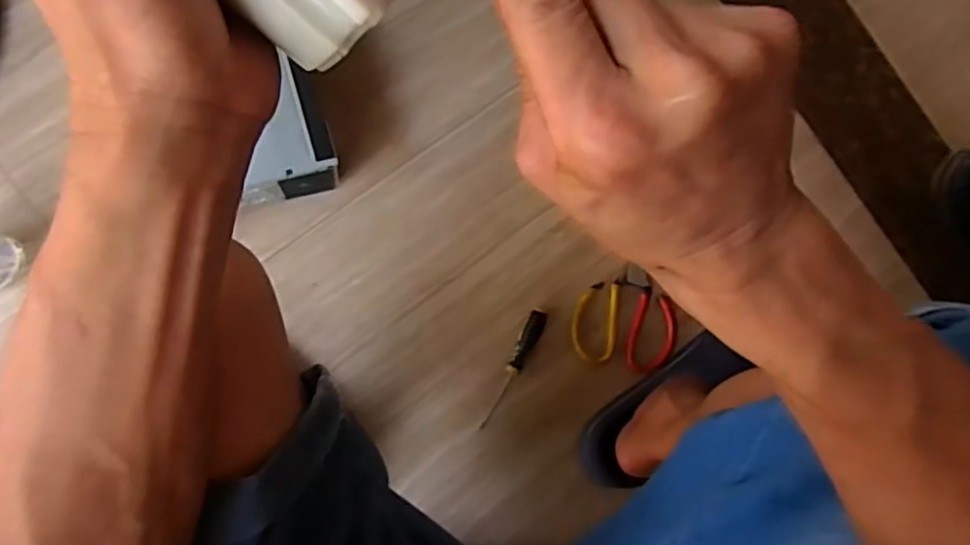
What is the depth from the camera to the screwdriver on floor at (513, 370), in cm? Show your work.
Edge pixels: (536, 308), (483, 427)
Physical size parallel to the image plane ≈ 15.1 cm
Size in pixels = sqrt((536 - 483)^2 + (427 - 308)^2) = 130 px
Focal length ≈ 650 px
Distance from the camera = focal length * physical size / size in pixels = 650 * 15.1 / 130 = 75.5 cm
